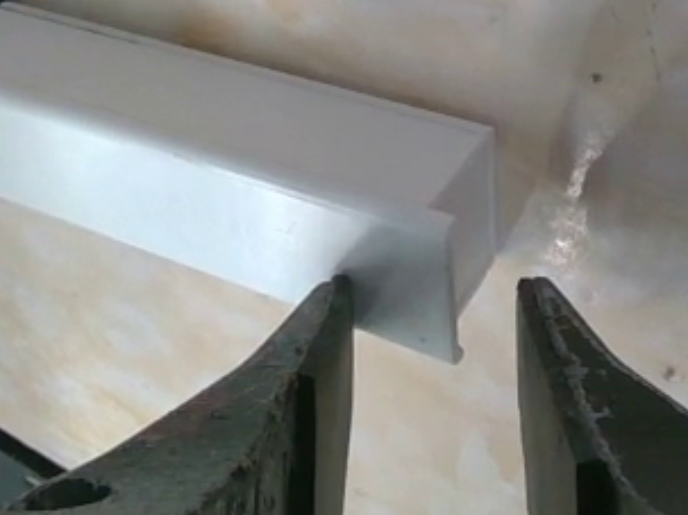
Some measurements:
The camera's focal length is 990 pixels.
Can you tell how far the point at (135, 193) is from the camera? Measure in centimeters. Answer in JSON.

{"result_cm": 16.2}

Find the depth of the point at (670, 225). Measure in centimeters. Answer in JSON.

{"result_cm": 14.0}

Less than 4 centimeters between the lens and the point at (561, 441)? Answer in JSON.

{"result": false}

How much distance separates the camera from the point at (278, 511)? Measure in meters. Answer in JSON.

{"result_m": 0.085}

